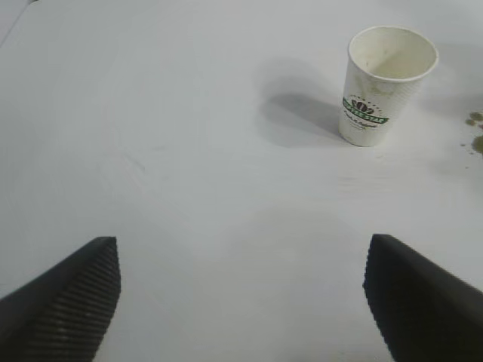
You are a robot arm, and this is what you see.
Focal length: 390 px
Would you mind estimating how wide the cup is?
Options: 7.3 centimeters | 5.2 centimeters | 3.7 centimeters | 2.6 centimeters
7.3 centimeters
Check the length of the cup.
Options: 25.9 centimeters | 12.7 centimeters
12.7 centimeters
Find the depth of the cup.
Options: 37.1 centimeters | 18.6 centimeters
37.1 centimeters
